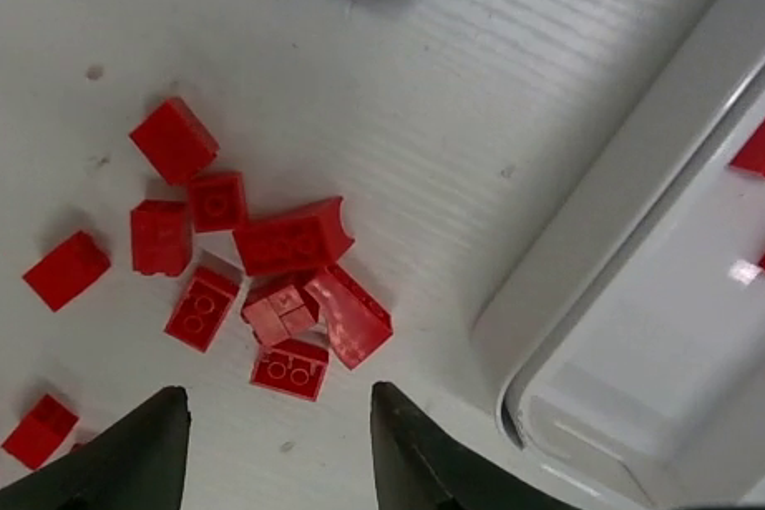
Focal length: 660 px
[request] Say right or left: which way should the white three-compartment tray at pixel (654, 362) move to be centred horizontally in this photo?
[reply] left
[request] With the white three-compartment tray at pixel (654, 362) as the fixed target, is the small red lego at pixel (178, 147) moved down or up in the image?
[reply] down
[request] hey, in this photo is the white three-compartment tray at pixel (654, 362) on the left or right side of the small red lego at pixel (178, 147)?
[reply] right
